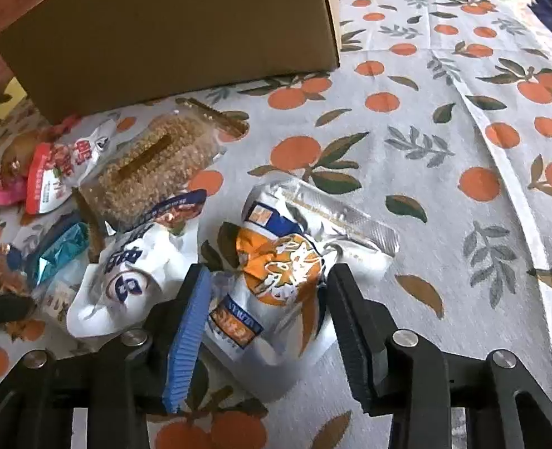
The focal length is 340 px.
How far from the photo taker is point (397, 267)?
13.0cm

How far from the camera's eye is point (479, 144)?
15.1 centimetres

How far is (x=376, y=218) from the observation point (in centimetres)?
14.5

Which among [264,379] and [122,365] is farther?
[264,379]

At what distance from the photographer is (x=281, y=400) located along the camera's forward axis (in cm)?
11.2

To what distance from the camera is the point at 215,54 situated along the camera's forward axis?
0.717 ft

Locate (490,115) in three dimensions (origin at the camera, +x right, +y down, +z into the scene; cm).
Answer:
(12.3, -5.8, 16.0)

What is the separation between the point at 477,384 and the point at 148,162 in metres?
0.180

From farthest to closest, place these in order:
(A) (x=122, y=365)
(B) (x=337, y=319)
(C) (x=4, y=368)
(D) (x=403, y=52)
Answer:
(D) (x=403, y=52) → (C) (x=4, y=368) → (B) (x=337, y=319) → (A) (x=122, y=365)

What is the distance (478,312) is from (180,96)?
0.249 meters

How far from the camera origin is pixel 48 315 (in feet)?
0.461

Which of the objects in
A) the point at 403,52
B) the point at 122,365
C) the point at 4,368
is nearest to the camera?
the point at 122,365

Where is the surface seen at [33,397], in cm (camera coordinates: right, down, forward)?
(-5.2, 4.0, 5.4)

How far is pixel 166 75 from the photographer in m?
0.238

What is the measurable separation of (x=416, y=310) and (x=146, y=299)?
3.94 inches

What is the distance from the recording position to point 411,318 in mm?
117

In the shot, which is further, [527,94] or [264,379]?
[527,94]

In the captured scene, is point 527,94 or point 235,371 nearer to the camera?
point 235,371

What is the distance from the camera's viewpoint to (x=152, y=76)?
240 mm

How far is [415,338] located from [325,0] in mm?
190

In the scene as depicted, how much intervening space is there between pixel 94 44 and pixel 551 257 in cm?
31.8

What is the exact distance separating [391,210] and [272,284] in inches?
2.49

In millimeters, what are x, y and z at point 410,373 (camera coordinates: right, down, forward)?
(30, 35, 69)
